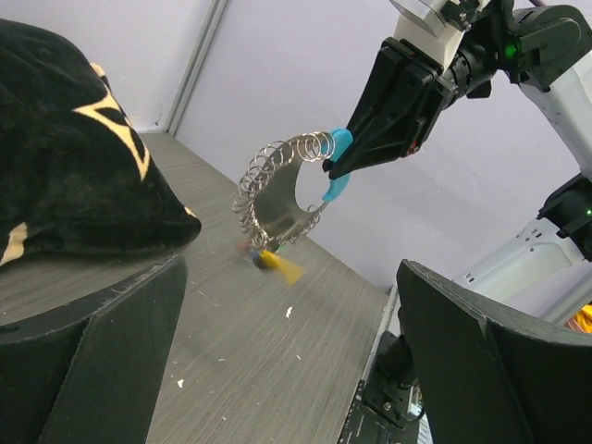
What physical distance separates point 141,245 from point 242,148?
0.510 metres

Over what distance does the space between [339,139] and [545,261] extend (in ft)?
1.121

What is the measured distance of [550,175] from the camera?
71.8 centimetres

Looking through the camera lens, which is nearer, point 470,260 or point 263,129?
point 470,260

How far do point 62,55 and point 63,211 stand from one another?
20.3 centimetres

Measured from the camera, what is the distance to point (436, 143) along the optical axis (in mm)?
780

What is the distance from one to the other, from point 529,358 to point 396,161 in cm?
79.4

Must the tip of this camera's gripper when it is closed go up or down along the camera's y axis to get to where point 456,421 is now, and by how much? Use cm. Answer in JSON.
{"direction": "down", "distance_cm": 3.6}

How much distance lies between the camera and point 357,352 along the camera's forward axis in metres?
0.613

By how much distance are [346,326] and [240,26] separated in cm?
73.1

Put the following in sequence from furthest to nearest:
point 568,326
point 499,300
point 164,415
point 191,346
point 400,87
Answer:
point 568,326, point 499,300, point 191,346, point 164,415, point 400,87

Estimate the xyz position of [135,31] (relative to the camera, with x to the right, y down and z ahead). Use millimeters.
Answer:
(-330, -393, 736)

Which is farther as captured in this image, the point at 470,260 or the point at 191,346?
the point at 470,260

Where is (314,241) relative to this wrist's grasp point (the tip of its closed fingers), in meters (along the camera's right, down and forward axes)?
(0.050, 0.030, 0.783)

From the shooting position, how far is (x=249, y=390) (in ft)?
1.471

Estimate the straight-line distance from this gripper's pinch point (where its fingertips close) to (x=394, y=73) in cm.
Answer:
23.3

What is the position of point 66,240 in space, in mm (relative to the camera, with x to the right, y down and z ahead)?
(-277, 20, 432)

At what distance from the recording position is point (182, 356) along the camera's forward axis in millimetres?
441

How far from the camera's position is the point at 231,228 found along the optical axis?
0.732 m

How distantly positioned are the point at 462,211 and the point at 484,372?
78.7cm

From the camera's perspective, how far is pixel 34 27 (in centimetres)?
46.6

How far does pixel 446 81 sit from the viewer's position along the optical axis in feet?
1.000

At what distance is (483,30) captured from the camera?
0.345 meters

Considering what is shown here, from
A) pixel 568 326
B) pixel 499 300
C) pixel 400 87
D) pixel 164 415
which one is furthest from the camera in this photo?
pixel 568 326

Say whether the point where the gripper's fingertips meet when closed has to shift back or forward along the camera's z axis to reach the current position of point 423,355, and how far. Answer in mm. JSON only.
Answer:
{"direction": "back", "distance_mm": 30}

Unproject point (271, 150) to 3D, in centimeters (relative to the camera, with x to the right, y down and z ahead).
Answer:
(-1.9, -5.5, 27.5)
